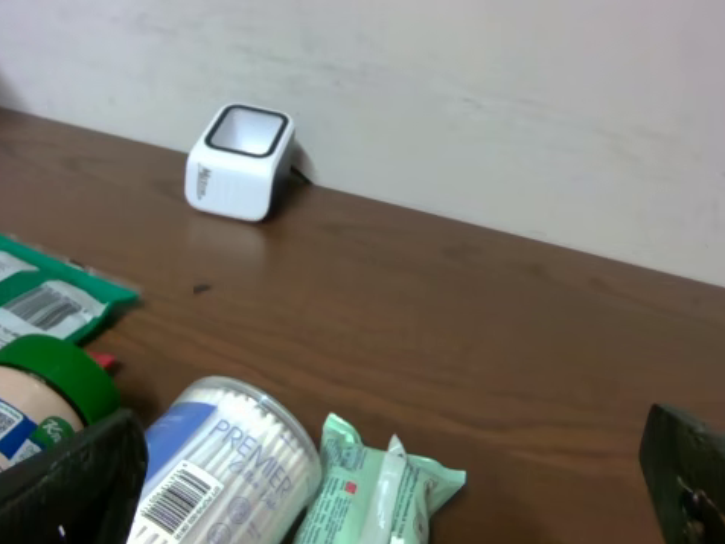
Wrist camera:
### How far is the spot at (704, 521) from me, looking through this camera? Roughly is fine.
It's about 8 centimeters away.

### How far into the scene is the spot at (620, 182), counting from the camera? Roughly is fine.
Roughly 55 centimeters.

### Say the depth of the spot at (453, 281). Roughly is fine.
Somewhere near 49 centimeters.

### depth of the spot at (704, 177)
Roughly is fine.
Its depth is about 53 centimeters.

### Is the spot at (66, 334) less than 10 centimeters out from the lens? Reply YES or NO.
NO

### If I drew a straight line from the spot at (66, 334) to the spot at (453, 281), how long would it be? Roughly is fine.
33 centimeters or so.

